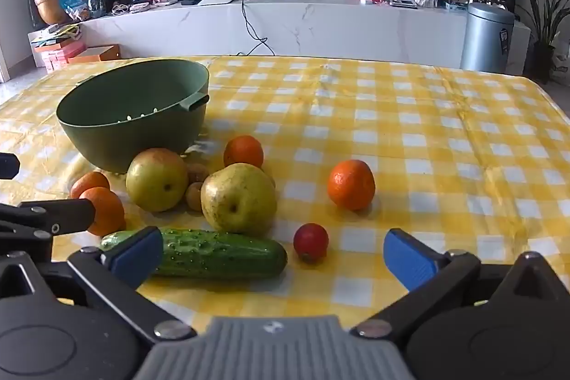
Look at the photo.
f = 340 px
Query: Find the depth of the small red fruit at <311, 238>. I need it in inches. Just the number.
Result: 10.5
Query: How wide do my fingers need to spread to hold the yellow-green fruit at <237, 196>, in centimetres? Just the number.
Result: 6.2
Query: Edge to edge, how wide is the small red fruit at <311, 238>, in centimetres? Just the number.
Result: 2.8
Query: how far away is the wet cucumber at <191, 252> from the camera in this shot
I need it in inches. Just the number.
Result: 9.5
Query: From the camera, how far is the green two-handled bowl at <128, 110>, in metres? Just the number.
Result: 0.479
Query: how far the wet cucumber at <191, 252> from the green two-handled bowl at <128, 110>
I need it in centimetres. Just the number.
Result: 31.5
